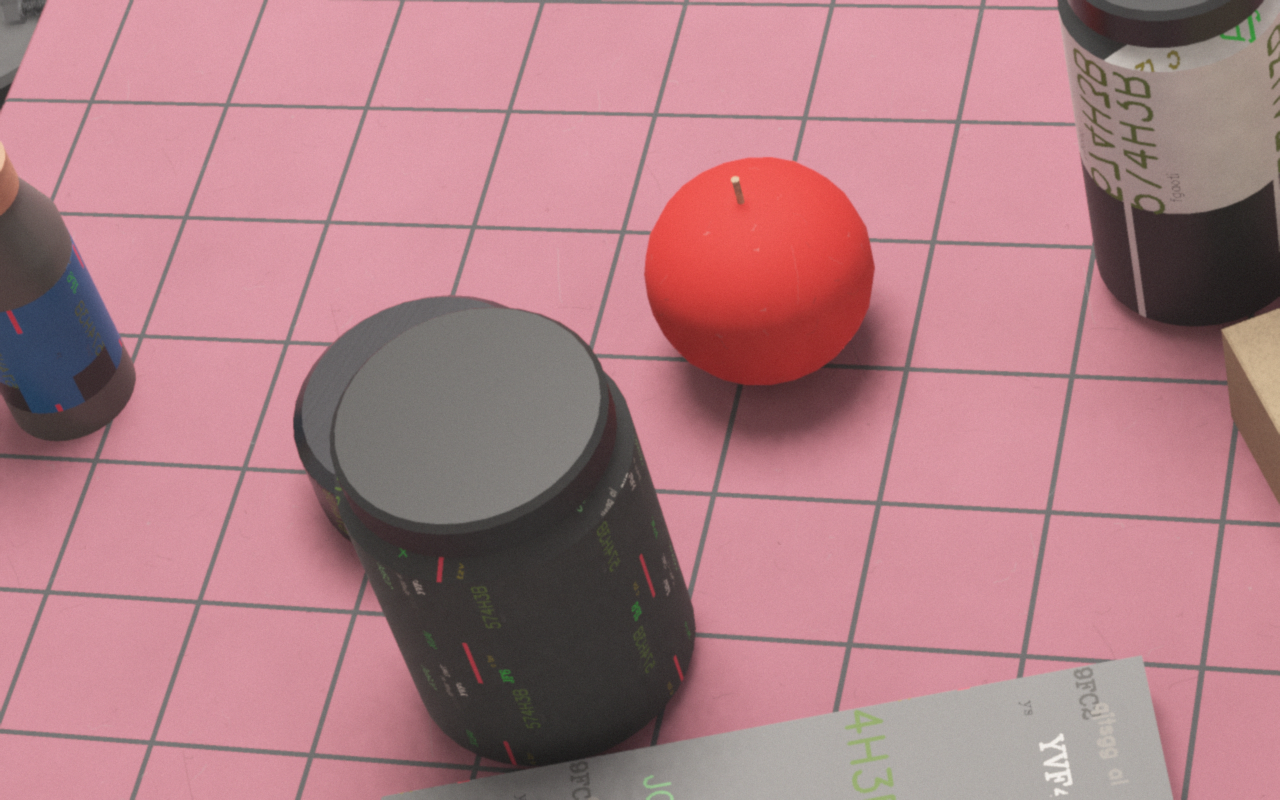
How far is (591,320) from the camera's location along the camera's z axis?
1.151 meters

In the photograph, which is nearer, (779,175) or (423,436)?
(423,436)

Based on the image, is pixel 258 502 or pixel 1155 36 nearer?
pixel 1155 36

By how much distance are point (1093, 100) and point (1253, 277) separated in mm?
87

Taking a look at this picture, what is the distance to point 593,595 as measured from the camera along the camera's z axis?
989 mm

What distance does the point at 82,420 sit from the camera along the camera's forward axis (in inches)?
45.56

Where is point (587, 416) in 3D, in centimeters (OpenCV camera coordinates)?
(-1.4, 0.4, 97.1)

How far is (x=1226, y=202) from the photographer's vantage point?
41.32 inches

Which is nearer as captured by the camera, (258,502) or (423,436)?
(423,436)

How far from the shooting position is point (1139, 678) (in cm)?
100.2

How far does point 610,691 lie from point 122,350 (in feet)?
0.777

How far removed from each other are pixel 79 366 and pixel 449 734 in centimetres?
18.8

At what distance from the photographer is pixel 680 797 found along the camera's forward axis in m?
1.007

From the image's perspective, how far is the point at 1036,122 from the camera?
116.6 centimetres

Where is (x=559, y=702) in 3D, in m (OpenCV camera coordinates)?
(-0.023, 0.086, 1.016)

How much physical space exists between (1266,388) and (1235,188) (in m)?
0.062

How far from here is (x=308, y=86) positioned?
4.080 feet
